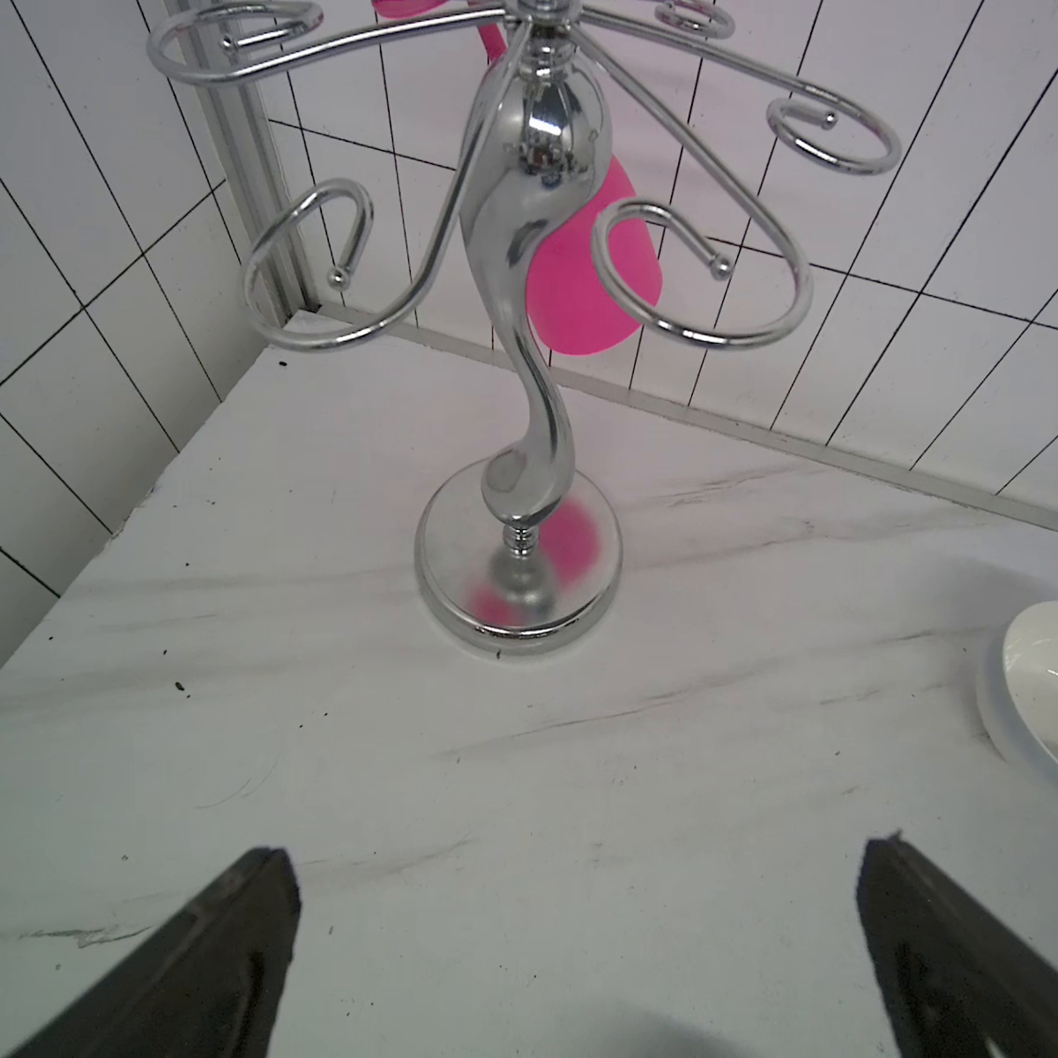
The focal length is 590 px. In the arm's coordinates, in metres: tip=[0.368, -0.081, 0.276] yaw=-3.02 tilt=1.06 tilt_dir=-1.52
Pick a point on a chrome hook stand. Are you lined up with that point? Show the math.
Chrome hook stand: pixel (519, 548)
Spot straight below the gripper: (496, 926)
Gap right in the image ≈ 0.004 m
Gap up in the image ≈ 0.202 m
Image right, in the arm's axes = (cos(yaw), sin(yaw)) = (cos(-3.02), sin(-3.02)) = (-0.993, -0.121)
Image up, in the arm's axes = (-sin(yaw), cos(yaw)) = (0.121, -0.993)
Move = gap right * image right + gap up * image up = 0.004 * (-0.993, -0.121) + 0.202 * (0.121, -0.993) = (0.020, -0.201) m
Goal = tip + move = (0.368, -0.081) + (0.020, -0.201) = (0.388, -0.282) m
Distance to move = sqrt(0.020^2 + (-0.201)^2) = 0.202 m
Lined up (within 0.02 m)? 0.202 >= 0.02, so no
